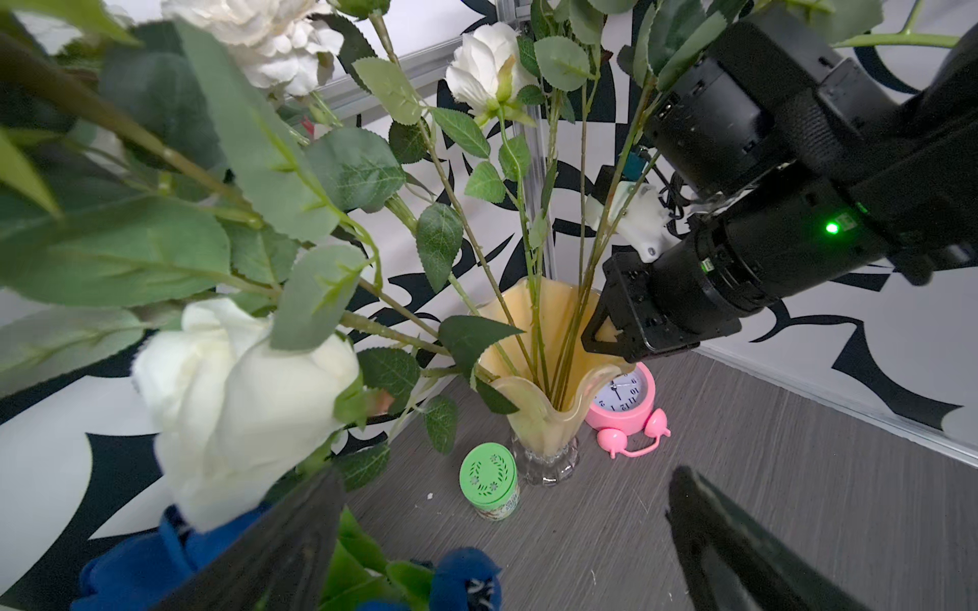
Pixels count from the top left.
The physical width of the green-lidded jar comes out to 67 millimetres.
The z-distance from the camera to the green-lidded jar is 399 millimetres.
